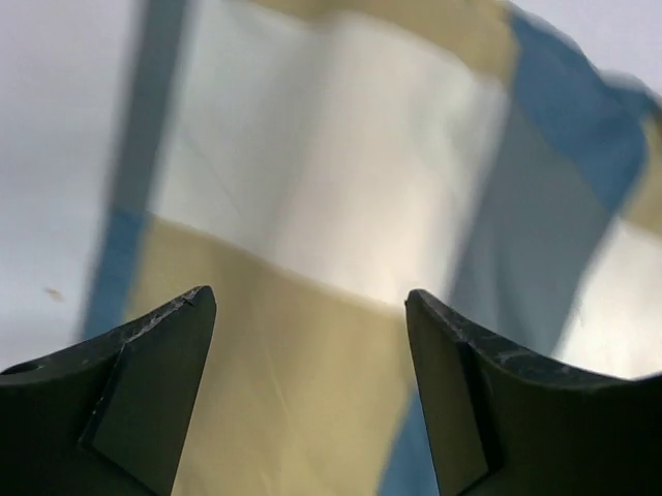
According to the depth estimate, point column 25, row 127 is 22.0 cm from the camera.
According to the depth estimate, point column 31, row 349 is 24.0 cm from the camera.
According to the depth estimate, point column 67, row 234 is 23.8 cm from the camera.
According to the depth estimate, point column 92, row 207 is 24.0 cm from the camera.
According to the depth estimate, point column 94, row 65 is 22.7 cm from the camera.
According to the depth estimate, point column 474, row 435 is 8.4 cm from the camera.
